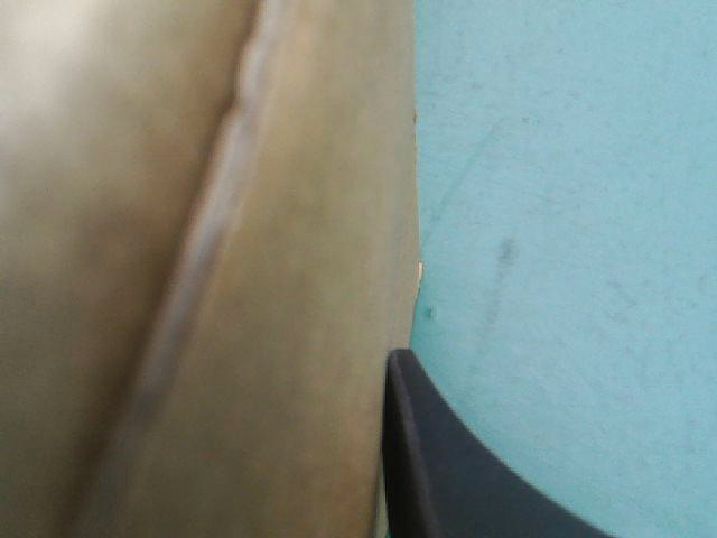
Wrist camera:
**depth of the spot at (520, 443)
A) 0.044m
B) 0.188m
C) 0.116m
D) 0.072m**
B

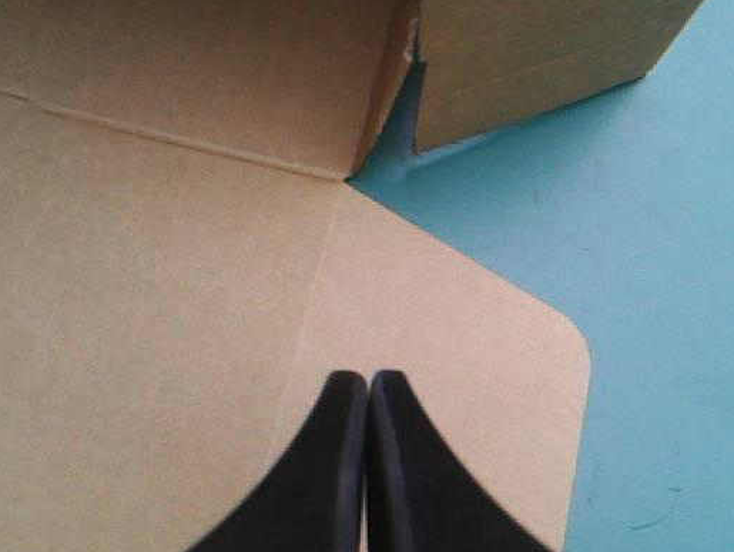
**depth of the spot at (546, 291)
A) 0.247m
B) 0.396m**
A

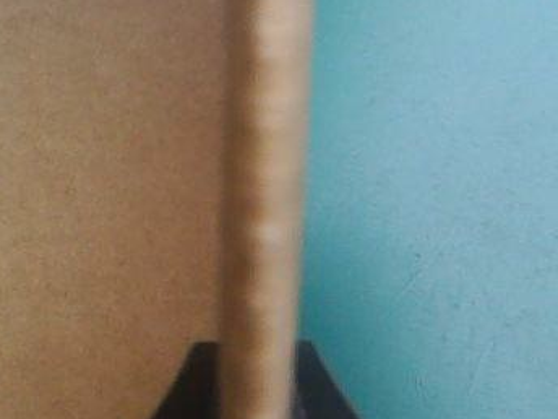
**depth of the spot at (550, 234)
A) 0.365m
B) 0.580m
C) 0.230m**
A

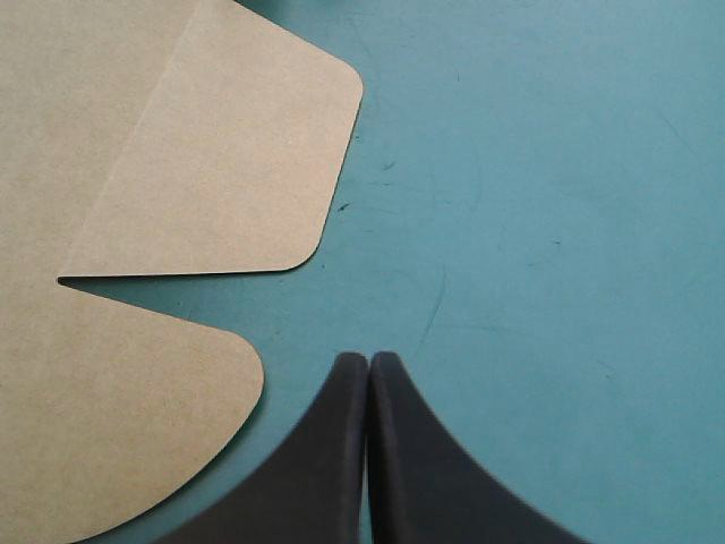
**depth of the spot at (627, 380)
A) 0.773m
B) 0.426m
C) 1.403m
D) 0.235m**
D

